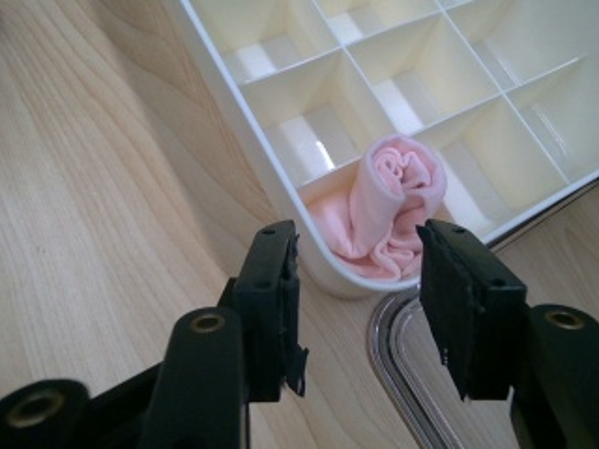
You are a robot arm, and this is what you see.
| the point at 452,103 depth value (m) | 0.24 |
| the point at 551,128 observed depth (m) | 0.25 |
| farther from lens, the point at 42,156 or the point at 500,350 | point at 42,156 |
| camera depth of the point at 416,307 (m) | 0.21 |
